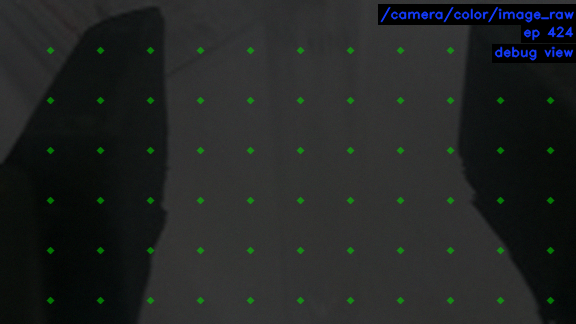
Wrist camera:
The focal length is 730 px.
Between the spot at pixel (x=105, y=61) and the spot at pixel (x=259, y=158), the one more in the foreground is the spot at pixel (x=105, y=61).
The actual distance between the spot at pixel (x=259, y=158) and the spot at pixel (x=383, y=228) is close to 43 mm.
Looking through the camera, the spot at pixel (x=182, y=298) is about 197 mm away.
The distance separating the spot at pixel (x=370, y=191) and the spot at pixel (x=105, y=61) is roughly 137 mm.
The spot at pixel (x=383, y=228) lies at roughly 208 mm from the camera.
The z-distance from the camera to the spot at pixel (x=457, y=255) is 204 mm.
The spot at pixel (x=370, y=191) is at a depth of 216 mm.
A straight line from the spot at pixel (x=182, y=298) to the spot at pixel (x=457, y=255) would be 75 mm long.
